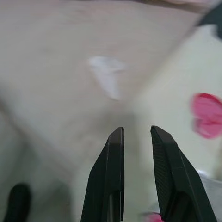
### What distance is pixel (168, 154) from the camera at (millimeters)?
78mm

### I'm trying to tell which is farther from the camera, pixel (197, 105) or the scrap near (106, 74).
the scrap near (106, 74)

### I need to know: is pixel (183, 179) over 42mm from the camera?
yes

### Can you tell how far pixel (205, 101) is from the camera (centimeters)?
23.9cm

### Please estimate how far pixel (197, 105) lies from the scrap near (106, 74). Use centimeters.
15.2cm

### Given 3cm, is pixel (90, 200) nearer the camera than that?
no

